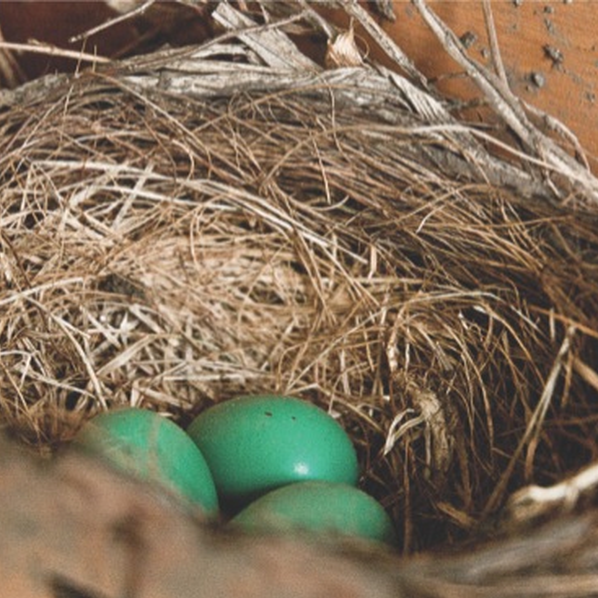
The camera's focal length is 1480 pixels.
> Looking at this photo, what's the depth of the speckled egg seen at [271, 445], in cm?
~26 cm
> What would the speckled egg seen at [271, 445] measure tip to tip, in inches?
~1 in
